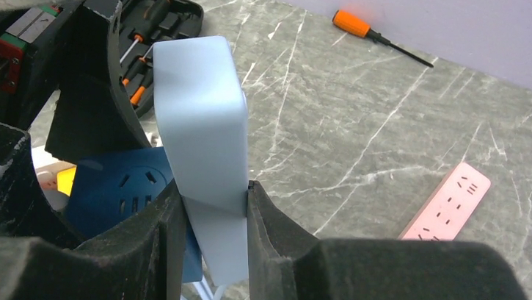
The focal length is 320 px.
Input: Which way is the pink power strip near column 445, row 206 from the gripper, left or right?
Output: right
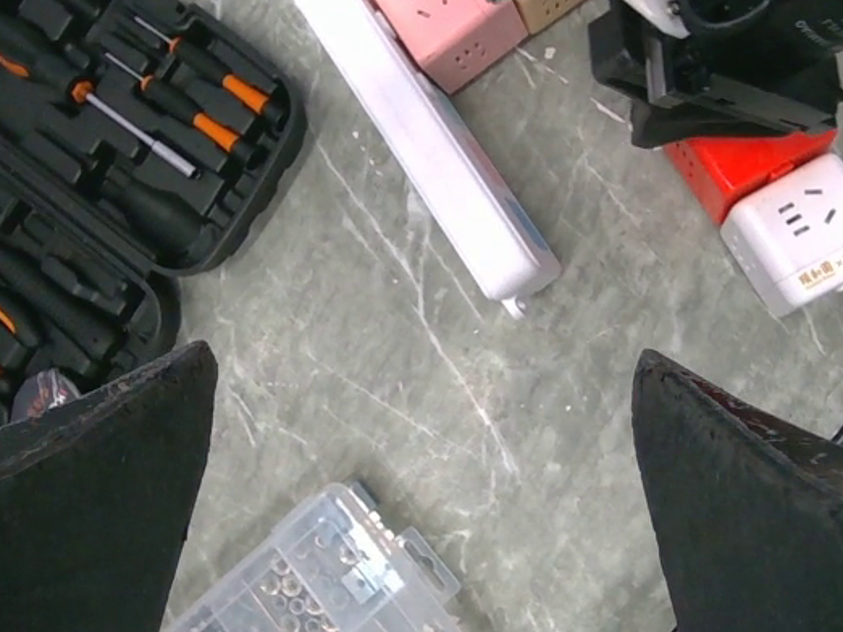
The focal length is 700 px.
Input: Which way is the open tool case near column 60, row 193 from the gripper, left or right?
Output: left
